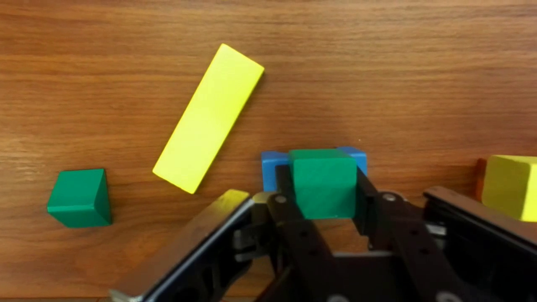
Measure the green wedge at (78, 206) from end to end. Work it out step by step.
Physical span ≈ 3.8 cm
Edge pixels: (77, 170), (80, 227)
Span in the image = √((80 − 77)² + (227 − 170)²) = 57 px
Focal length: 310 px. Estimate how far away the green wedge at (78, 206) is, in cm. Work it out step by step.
Depth = focal length × physical span ÷ span in the image = 310 × 3.8 ÷ 57 = 20.7 cm
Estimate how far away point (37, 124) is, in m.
0.20
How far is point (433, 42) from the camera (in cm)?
19.6
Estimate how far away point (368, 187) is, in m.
0.14
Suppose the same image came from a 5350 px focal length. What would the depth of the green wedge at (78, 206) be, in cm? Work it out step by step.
Depth = focal length × physical span ÷ span in the image = 5350 × 3.8 ÷ 57 = 356.7 cm
